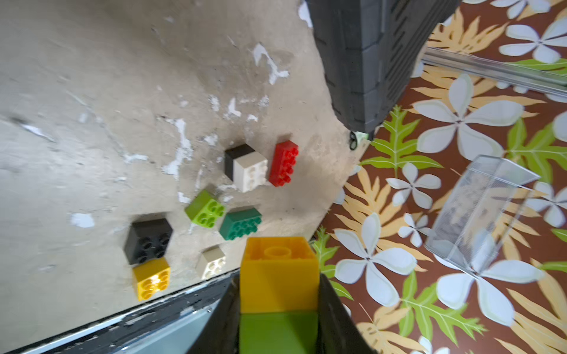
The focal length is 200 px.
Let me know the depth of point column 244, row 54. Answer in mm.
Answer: 184 millimetres
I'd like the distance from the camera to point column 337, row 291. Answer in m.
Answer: 0.723 metres
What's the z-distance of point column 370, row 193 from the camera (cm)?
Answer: 72.0 centimetres
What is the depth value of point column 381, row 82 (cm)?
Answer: 25.1 centimetres
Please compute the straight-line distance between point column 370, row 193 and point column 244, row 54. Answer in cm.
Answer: 66.7 centimetres
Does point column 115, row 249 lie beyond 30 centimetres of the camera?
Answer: no
